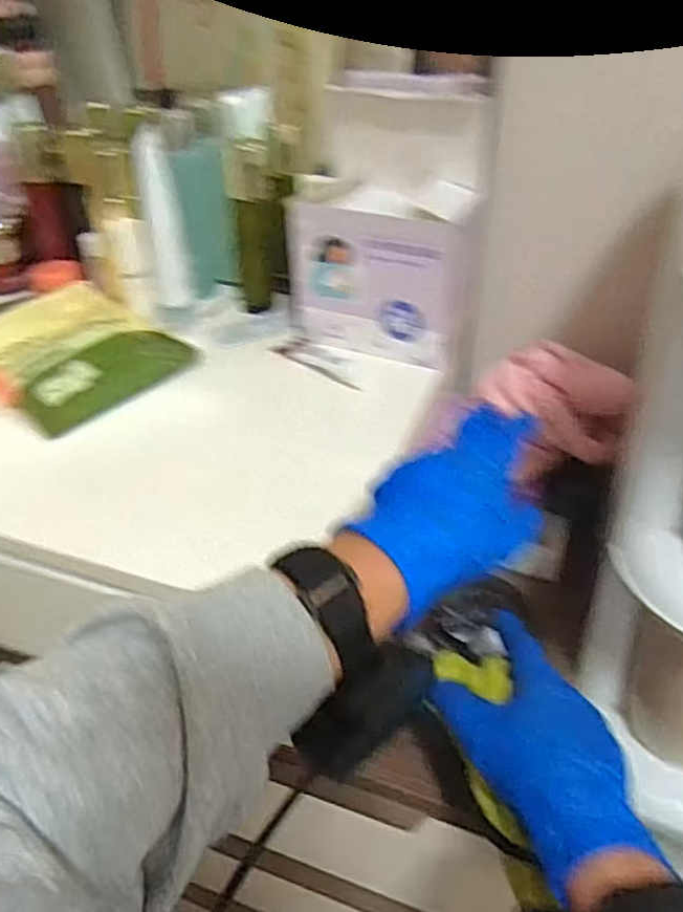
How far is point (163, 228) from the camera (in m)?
0.624
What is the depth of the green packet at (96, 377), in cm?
59.6
